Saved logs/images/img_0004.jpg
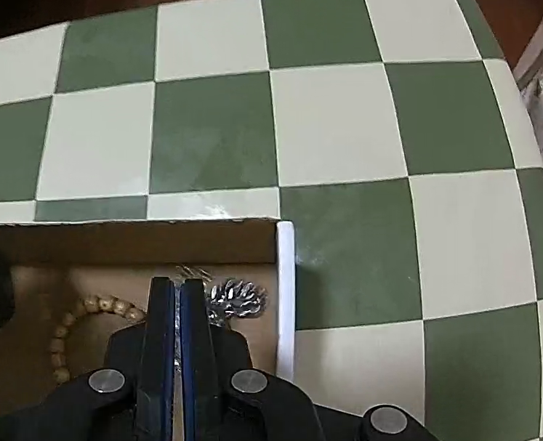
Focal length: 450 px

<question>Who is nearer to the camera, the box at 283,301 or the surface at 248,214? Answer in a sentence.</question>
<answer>Of the box at 283,301 and the surface at 248,214, the shallower in depth is the box at 283,301.</answer>
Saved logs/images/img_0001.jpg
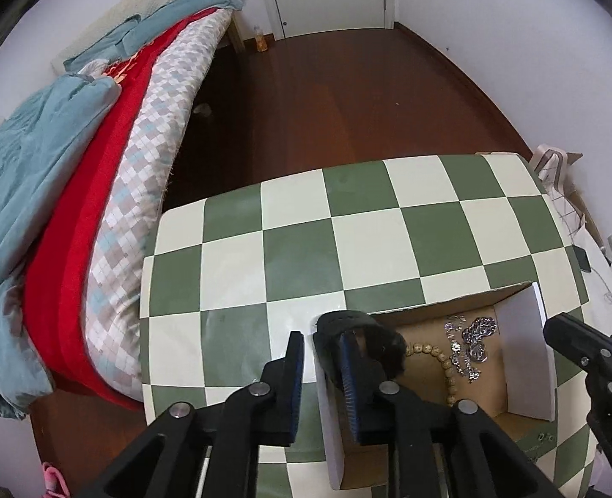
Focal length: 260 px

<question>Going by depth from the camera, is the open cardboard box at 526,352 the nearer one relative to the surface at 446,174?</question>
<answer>Yep.</answer>
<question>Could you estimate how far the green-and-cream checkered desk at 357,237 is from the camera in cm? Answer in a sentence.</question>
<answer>Looking through the camera, the green-and-cream checkered desk at 357,237 is about 26.0 cm away.</answer>
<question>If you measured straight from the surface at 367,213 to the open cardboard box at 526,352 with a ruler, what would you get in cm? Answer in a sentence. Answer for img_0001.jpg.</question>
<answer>The straight-line distance between the surface at 367,213 and the open cardboard box at 526,352 is 21.1 cm.</answer>
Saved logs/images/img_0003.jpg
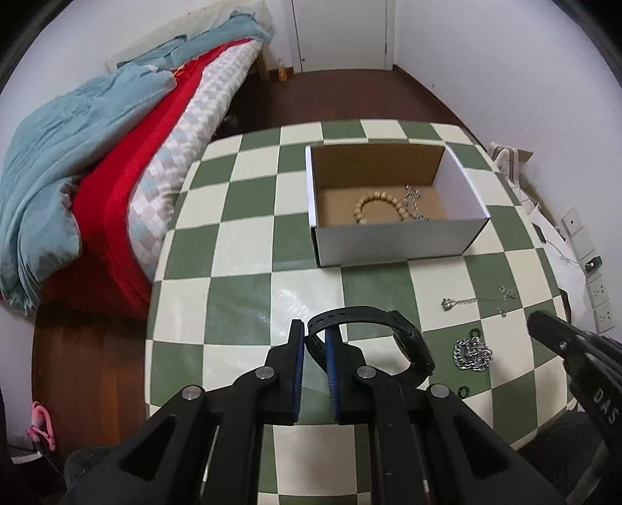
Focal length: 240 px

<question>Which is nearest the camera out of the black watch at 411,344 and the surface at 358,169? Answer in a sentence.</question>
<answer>Of the black watch at 411,344 and the surface at 358,169, the lower depth value goes to the black watch at 411,344.</answer>
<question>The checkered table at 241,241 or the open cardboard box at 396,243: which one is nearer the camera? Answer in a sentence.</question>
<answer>Out of the checkered table at 241,241 and the open cardboard box at 396,243, closest to the camera is the open cardboard box.</answer>
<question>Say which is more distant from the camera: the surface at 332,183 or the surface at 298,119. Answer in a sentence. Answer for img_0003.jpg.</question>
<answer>In terms of distance to the camera, between the surface at 332,183 and the surface at 298,119 the larger belongs to the surface at 298,119.</answer>
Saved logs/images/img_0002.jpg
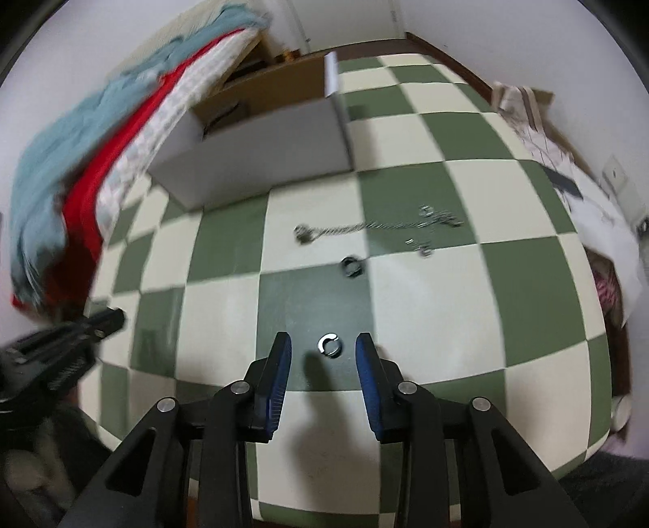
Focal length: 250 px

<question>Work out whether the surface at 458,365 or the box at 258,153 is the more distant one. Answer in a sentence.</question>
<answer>From the camera's viewpoint, the farther of the surface at 458,365 and the box at 258,153 is the box at 258,153.</answer>
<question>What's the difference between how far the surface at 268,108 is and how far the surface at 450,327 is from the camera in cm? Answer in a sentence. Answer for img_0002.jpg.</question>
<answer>With the surface at 450,327 set to zero depth, the surface at 268,108 sits at 11.0 cm.</answer>
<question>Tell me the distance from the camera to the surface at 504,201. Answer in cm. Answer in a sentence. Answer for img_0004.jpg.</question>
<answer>From where the picture was taken, the surface at 504,201 is about 24.7 cm away.</answer>
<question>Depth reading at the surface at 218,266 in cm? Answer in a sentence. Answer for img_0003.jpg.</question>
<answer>The camera's distance to the surface at 218,266 comes out to 27.0 cm.</answer>
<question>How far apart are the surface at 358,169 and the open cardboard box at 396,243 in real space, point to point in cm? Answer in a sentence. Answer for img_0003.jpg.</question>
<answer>From the surface at 358,169 to the open cardboard box at 396,243 it is 11.8 cm.</answer>
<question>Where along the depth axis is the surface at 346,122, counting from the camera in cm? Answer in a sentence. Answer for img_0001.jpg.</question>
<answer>The camera's distance to the surface at 346,122 comes out to 97.4 cm.</answer>
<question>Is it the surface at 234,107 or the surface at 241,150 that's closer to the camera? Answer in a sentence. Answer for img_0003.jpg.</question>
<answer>Weighing the surface at 234,107 against the surface at 241,150 for camera distance, the nearer is the surface at 241,150.</answer>
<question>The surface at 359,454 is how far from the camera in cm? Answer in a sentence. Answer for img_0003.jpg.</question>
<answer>The camera's distance to the surface at 359,454 comes out to 16.5 cm.</answer>
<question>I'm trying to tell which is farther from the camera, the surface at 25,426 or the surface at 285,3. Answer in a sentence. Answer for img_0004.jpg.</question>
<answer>Of the surface at 25,426 and the surface at 285,3, the one farther from the camera is the surface at 285,3.</answer>
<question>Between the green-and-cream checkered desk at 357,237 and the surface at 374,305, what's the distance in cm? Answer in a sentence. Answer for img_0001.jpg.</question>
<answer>Between the green-and-cream checkered desk at 357,237 and the surface at 374,305, the distance is 7.2 cm.</answer>
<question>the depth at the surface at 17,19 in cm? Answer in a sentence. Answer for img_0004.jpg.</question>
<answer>Seen from the camera, the surface at 17,19 lies at a depth of 88.3 cm.</answer>
